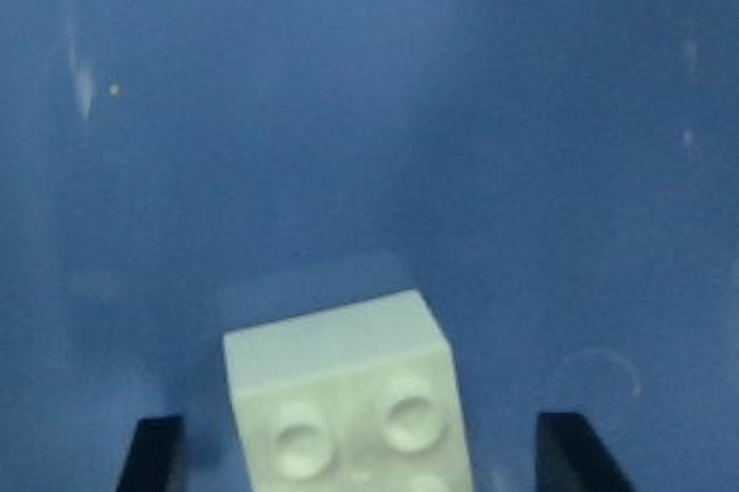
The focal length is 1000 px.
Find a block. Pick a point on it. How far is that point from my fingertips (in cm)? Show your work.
Where the fingertips would meet: pixel (357, 468), depth: about 16.0 cm
Block: pixel (344, 392), depth: about 14.7 cm
Forward = object depth - fingertip depth = 14.7 - 16.0 = -1.3 cm
Right of the fingertips: about -0.3 cm
Down from the fingertips: about -1.6 cm
Straight-line distance = sqrt(forward^2 + right^2 + down^2) = sqrt((-1.3)^2 + (-0.3)^2 + (-1.6)^2) = 2.1 cm
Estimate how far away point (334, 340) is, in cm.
15.3
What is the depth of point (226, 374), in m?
0.165
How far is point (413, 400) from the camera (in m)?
0.149
